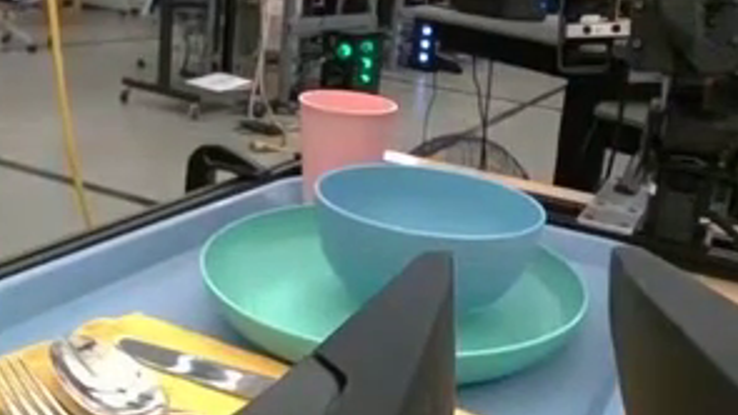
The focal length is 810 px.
The camera is separated from pixel (541,286) by 61.0 centimetres.
The camera is separated from pixel (356,13) by 466.2 centimetres.
The camera is separated from pixel (666,126) by 67.1 centimetres.
The camera is separated from pixel (301,53) by 462.5 centimetres.
The camera is separated from pixel (661,318) by 8.3 centimetres.
The camera is separated from pixel (238,341) by 53.4 centimetres.
Relative to the camera, pixel (128,6) sits at a depth of 527.9 centimetres.
distance from pixel (666,126) to pixel (238,341) is roughly 39.4 centimetres
